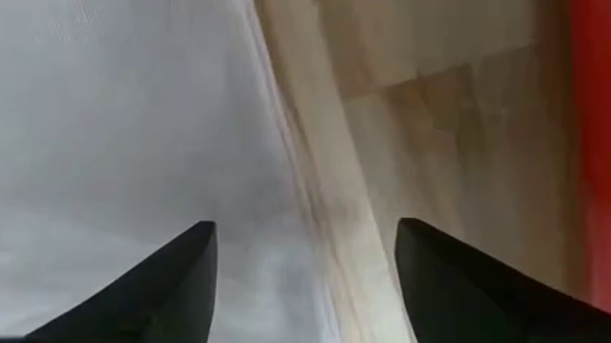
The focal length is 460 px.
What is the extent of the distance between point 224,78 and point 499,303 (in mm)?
66

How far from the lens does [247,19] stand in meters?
0.096

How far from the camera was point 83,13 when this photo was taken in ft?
0.295

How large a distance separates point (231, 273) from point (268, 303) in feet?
0.045

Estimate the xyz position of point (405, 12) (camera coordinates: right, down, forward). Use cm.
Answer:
(2.1, -3.4, 10.1)

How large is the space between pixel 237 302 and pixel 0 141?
0.072 meters

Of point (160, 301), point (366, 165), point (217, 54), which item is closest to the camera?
point (160, 301)

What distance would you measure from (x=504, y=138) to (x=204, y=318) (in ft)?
0.263

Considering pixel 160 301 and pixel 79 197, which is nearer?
pixel 160 301

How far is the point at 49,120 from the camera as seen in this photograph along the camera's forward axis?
100 millimetres

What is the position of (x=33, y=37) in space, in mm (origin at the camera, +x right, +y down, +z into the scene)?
(-57, -28, 91)

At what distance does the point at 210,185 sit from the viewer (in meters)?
0.109

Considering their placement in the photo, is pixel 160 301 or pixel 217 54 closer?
pixel 160 301

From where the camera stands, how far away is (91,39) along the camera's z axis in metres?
0.092

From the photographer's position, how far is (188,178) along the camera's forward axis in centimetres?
10.8

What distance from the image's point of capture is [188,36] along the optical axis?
0.094m

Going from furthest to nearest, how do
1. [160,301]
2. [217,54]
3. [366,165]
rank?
[366,165], [217,54], [160,301]

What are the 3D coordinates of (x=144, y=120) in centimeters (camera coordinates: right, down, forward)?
(-3.7, -1.2, 10.2)

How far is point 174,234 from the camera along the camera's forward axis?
0.379 feet

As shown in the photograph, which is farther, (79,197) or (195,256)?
(79,197)

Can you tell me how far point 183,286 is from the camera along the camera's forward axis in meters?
0.074

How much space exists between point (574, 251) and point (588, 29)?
0.200 ft
